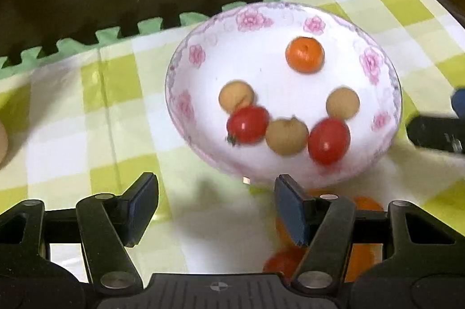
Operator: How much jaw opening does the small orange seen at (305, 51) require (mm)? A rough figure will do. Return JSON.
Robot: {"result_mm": 34}
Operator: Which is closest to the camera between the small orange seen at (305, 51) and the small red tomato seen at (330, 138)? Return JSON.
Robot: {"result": "small red tomato"}
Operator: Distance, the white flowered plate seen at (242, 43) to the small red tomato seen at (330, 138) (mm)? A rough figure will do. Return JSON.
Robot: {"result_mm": 129}
